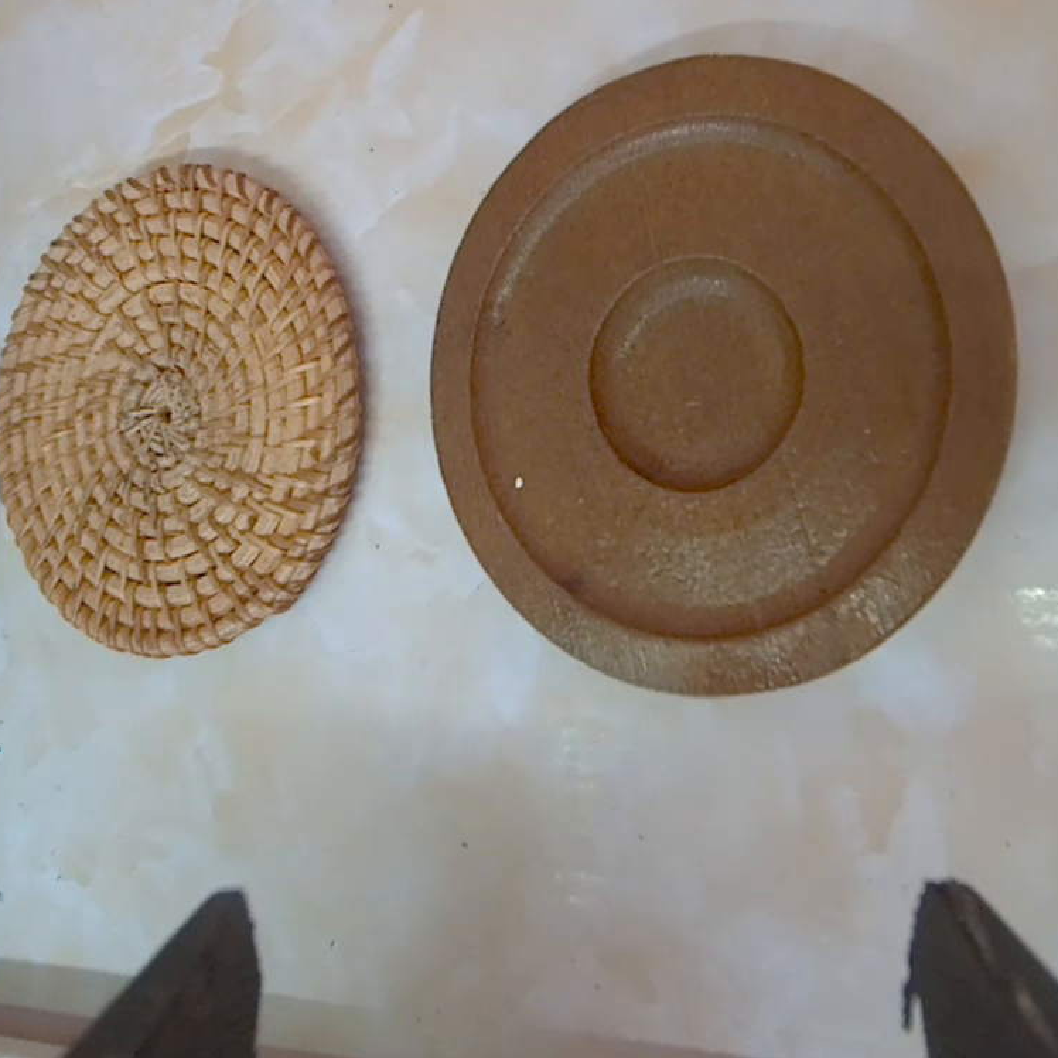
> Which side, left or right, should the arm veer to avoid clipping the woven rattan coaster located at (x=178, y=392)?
Right.
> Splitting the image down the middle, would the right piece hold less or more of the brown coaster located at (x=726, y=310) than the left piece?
More.
